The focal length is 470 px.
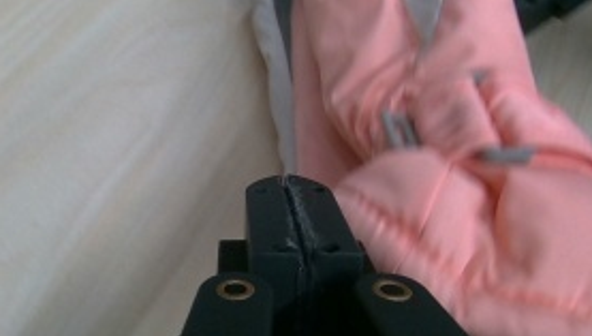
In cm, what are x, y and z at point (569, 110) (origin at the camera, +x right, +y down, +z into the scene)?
(14.6, -3.1, 26.8)

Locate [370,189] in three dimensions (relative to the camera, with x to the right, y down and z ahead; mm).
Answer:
(18, 5, 116)

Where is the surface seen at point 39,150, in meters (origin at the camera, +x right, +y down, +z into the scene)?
(-0.101, -0.007, 0.173)

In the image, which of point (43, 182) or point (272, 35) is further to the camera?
point (272, 35)

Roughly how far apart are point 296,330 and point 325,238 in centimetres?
1.7

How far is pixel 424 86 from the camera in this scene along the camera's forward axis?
15.2cm

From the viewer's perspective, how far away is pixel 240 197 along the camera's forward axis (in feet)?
0.627

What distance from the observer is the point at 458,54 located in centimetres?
15.0

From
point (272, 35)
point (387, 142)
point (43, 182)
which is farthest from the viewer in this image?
point (272, 35)

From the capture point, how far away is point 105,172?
0.178 metres

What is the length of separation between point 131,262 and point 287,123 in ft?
0.279

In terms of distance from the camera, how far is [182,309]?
16.7cm

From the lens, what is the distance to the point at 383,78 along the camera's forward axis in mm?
163

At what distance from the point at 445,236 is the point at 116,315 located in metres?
0.119

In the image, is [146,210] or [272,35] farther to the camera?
[272,35]

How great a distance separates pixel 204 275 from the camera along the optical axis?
0.174 metres

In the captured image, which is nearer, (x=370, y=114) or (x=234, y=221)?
(x=370, y=114)

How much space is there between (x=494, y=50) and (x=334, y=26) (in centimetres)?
5.6

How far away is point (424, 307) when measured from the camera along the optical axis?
7.1 cm

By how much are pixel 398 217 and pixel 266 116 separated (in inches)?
4.59

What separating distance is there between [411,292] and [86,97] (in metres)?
0.163

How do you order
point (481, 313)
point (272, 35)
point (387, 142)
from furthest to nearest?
point (272, 35)
point (387, 142)
point (481, 313)

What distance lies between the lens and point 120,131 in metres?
0.187
